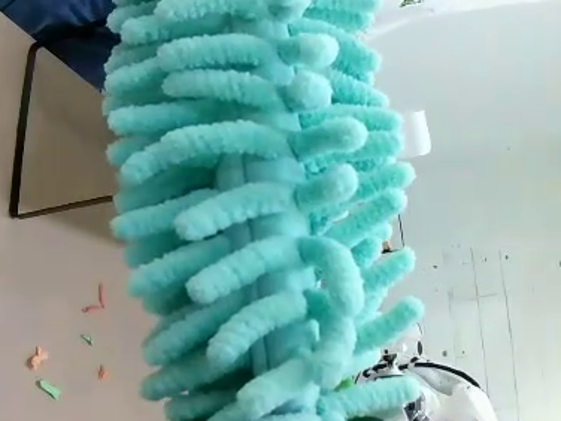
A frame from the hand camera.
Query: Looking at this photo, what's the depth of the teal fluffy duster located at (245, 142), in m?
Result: 0.11
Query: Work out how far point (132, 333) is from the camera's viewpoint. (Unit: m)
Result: 0.69
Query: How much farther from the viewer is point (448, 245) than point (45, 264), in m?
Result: 3.35
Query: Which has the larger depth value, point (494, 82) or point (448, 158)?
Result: point (448, 158)
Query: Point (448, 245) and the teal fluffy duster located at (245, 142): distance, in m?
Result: 3.99
